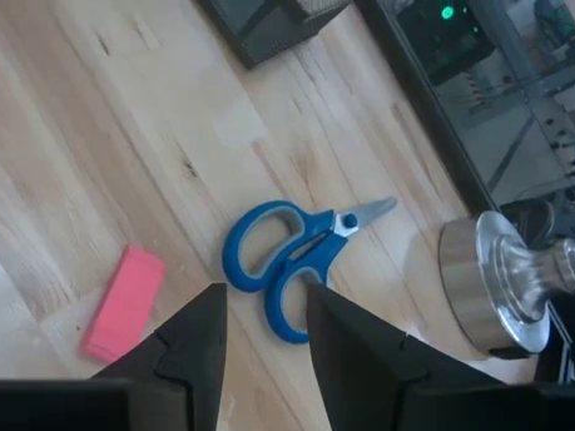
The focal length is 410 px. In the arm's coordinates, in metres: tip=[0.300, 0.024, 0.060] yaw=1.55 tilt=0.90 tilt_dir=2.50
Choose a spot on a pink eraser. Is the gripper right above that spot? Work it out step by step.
Pink eraser: at (112, 337)
Where the gripper would land: (145, 321)
Offset right in the image ≈ -0.014 m
Offset up in the image ≈ -0.007 m
Image right, in the arm's axes = (cos(yaw), sin(yaw)) = (cos(1.55), sin(1.55)) = (0.021, 1.000)
Image up, in the arm's axes = (-sin(yaw), cos(yaw)) = (-1.000, 0.021)
Move = offset right × image right + offset up × image up = -0.014 × (0.021, 1.000) + (-0.007) × (-1.000, 0.021) = (0.007, -0.014) m
Target = tip + move = (0.300, 0.024) + (0.007, -0.014) = (0.307, 0.010) m
Distance to move = √(0.007² + (-0.014)²) = 0.016 m
Lined up (within 0.02 m)? 0.016 < 0.02, so yes
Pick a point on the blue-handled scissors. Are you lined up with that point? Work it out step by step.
Blue-handled scissors: at (323, 229)
Where the gripper would land: (145, 321)
Offset right in the image ≈ 0.115 m
Offset up in the image ≈ 0.062 m
Image right, in the arm's axes = (cos(yaw), sin(yaw)) = (cos(1.55), sin(1.55)) = (0.021, 1.000)
Image up, in the arm's axes = (-sin(yaw), cos(yaw)) = (-1.000, 0.021)
Move = offset right × image right + offset up × image up = 0.115 × (0.021, 1.000) + 0.062 × (-1.000, 0.021) = (-0.060, 0.116) m
Target = tip + move = (0.300, 0.024) + (-0.060, 0.116) = (0.240, 0.140) m
Distance to move = √((-0.060)² + 0.116²) = 0.131 m
Lined up (within 0.02 m)? 0.131 ≥ 0.02, so no
